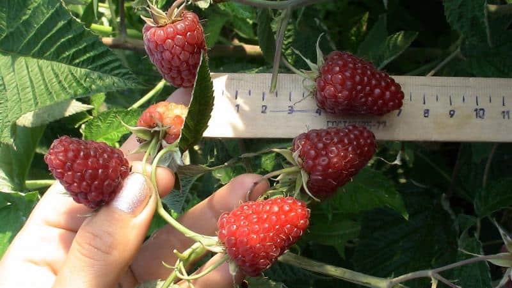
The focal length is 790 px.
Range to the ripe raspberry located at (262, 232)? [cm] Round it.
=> 27 cm
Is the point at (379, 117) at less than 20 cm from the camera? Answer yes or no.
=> no
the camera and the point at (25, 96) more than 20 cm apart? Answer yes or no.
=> yes
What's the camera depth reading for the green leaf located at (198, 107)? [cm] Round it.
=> 28 cm
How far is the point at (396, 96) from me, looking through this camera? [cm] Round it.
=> 32 cm
